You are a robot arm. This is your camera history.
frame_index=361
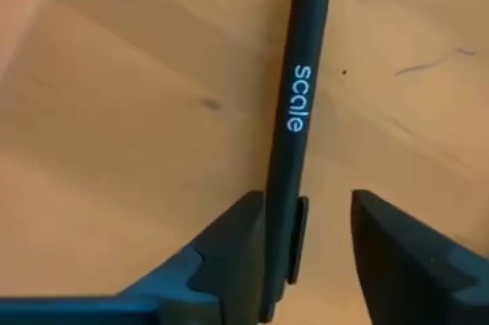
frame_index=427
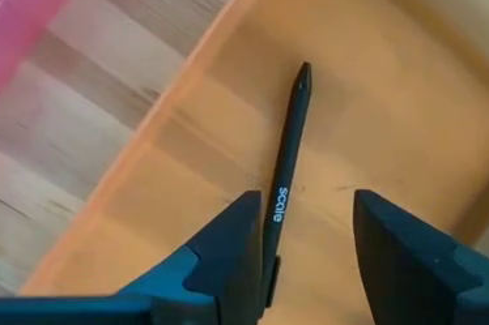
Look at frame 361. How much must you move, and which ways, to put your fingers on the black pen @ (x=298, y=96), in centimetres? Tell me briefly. Travel 0.3 centimeters left, 2.5 centimeters up and 1.8 centimeters forward.
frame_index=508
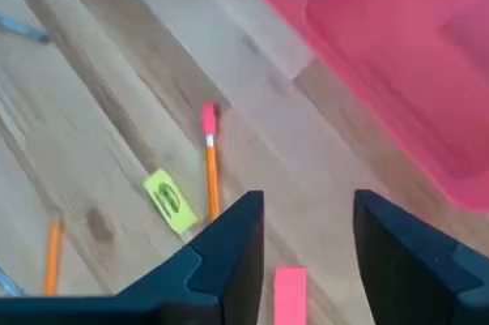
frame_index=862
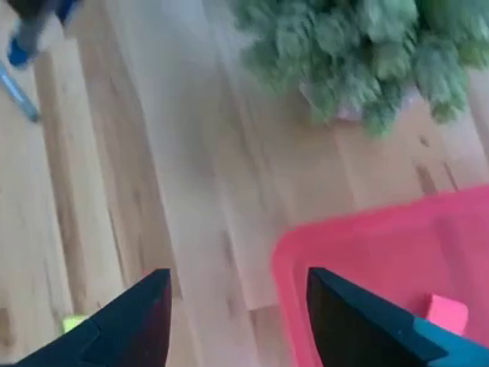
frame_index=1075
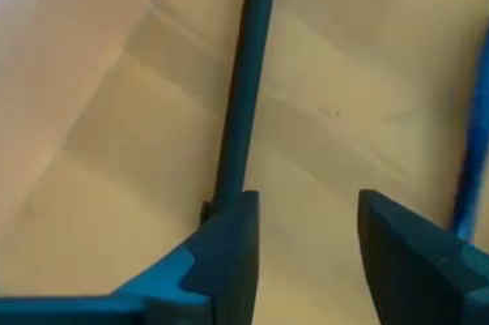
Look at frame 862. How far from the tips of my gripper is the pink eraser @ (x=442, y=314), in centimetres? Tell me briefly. approx 20.2 centimeters
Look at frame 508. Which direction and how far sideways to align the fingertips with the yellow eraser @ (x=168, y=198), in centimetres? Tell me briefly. 9.0 centimeters left to line up with the yellow eraser @ (x=168, y=198).
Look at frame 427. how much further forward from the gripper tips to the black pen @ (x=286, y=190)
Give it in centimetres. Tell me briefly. Close to 10.6 centimeters.
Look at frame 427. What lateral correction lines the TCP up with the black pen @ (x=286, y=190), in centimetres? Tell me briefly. Looks like 0.4 centimeters left.
